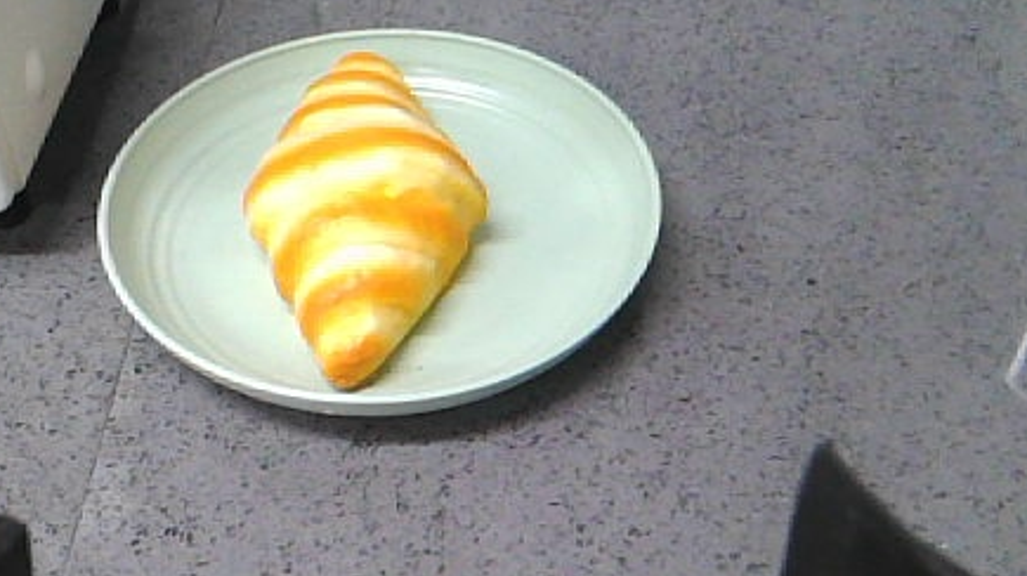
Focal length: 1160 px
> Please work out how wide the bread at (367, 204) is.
~3.0 in
